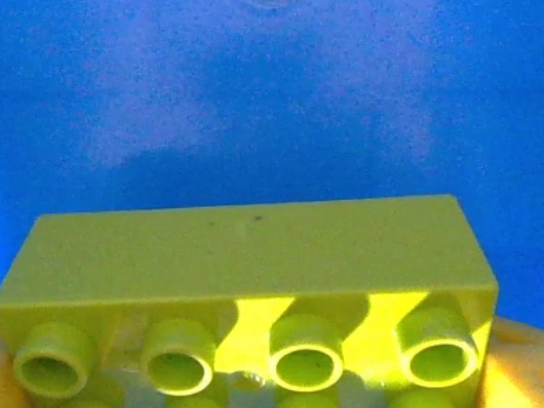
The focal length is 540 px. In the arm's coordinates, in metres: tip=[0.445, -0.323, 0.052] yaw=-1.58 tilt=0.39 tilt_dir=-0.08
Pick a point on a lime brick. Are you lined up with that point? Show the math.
Lime brick: pixel (247, 258)
Spot straight below the gripper: (250, 340)
Gap right in the picture: about 0.000 m
Gap up in the picture: about 0.020 m
Picture right, in the arm's axes = (cos(yaw), sin(yaw)) = (cos(-1.58), sin(-1.58)) = (-0.009, -1.000)
Picture up, in the arm's axes = (-sin(yaw), cos(yaw)) = (1.000, -0.009)
Move = gap right * picture right + gap up * picture up = 0.000 * (-0.009, -1.000) + 0.020 * (1.000, -0.009) = (0.020, 0.000) m
Target = tip + move = (0.445, -0.323) + (0.020, 0.000) = (0.465, -0.323) m
Length of the move = sqrt(0.020^2 + 0.000^2) = 0.02000 m
Lined up (within 0.02 m)? 0.02000 >= 0.02, so no
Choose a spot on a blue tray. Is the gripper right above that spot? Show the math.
Blue tray: pixel (268, 51)
Spot straight below the gripper: (250, 340)
Gap right in the picture: about 0.006 m
Gap up in the picture: about 0.051 m
Picture right, in the arm's axes = (cos(yaw), sin(yaw)) = (cos(-1.58), sin(-1.58)) = (-0.009, -1.000)
Picture up, in the arm's axes = (-sin(yaw), cos(yaw)) = (1.000, -0.009)
Move = gap right * picture right + gap up * picture up = 0.006 * (-0.009, -1.000) + 0.051 * (1.000, -0.009) = (0.051, -0.006) m
Target = tip + move = (0.445, -0.323) + (0.051, -0.006) = (0.496, -0.329) m
Length of the move = sqrt(0.051^2 + (-0.006)^2) = 0.051 m
Lined up (within 0.02 m)? 0.051 >= 0.02, so no
